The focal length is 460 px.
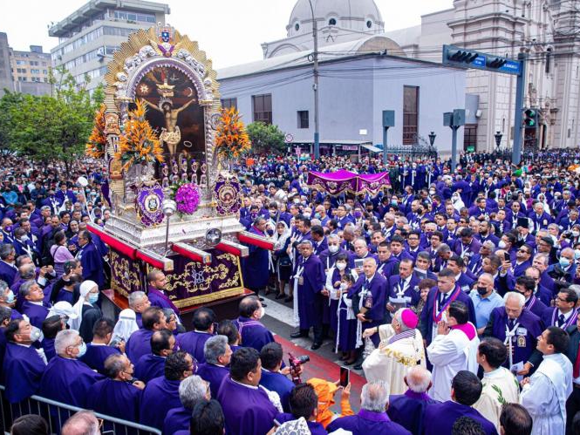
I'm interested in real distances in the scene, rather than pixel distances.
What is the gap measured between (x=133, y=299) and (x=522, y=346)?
15.4 feet

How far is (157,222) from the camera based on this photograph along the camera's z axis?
763 centimetres

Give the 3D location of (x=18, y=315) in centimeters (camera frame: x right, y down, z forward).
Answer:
(-306, 110, 520)

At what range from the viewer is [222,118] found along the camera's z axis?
853 cm

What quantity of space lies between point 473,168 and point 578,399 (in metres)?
17.5

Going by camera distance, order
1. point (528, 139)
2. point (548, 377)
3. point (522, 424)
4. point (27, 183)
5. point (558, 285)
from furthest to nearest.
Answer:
point (528, 139) → point (27, 183) → point (558, 285) → point (548, 377) → point (522, 424)

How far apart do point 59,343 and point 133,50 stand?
5.07 metres

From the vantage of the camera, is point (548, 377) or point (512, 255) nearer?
point (548, 377)

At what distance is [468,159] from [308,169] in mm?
14539

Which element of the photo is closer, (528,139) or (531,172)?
(531,172)

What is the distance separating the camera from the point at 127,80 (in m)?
7.45

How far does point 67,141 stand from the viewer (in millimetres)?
21591

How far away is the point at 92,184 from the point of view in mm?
19102

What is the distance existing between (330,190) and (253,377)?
1217 centimetres

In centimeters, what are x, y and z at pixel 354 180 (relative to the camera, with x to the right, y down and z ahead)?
(212, -123, 1520)

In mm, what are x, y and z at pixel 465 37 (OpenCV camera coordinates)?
(13991, -14408, 36974)

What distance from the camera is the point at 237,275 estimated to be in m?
8.45

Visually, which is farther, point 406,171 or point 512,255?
point 406,171

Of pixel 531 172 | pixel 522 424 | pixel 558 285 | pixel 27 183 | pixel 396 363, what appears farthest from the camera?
pixel 531 172

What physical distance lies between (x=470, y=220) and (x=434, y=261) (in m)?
2.08

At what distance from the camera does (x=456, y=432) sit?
125 inches

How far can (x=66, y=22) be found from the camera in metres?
76.9

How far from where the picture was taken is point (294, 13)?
5547 cm
